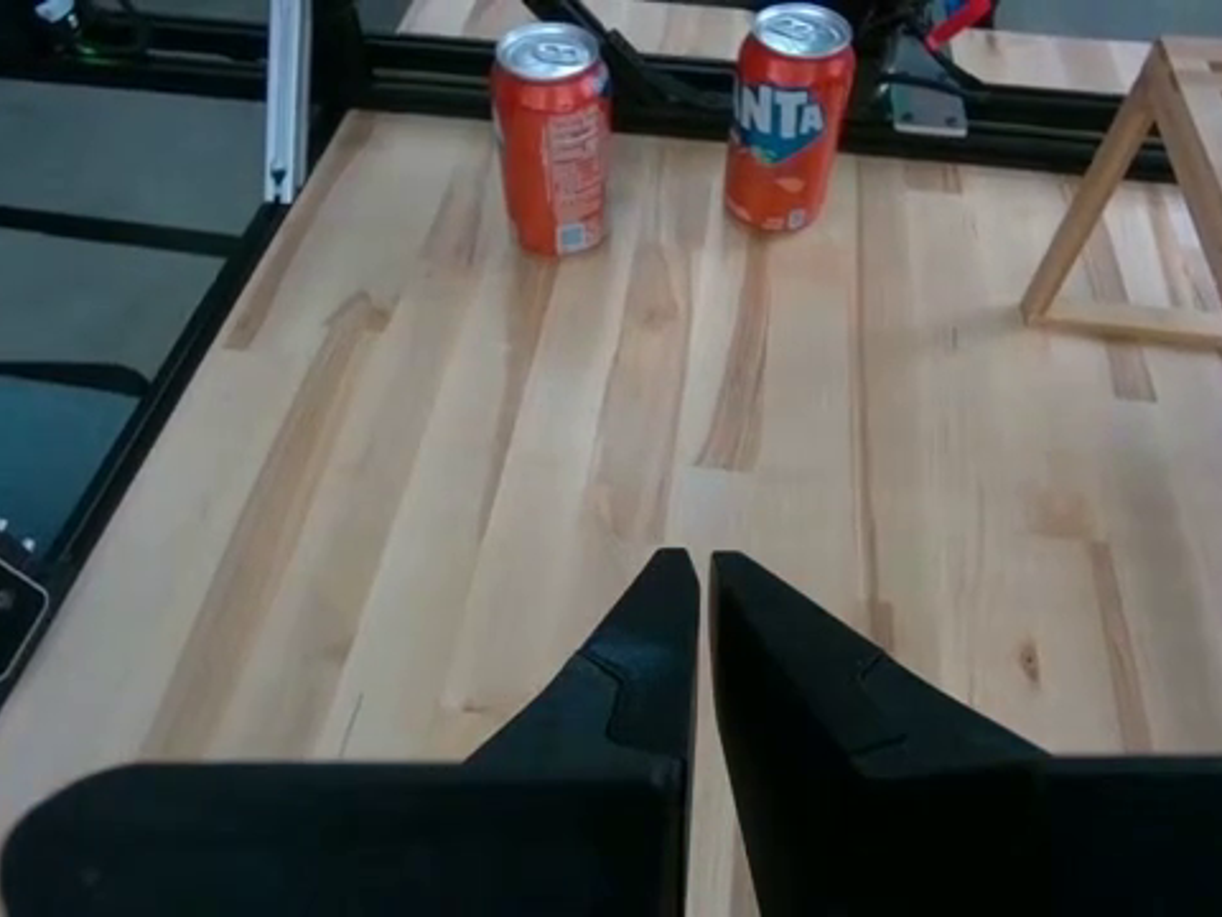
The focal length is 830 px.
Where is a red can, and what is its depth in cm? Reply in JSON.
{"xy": [793, 72], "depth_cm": 44.2}
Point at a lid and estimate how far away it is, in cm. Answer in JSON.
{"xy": [546, 49], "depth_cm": 43.7}
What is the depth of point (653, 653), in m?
0.07
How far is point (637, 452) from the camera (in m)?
0.44
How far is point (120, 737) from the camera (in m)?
0.35
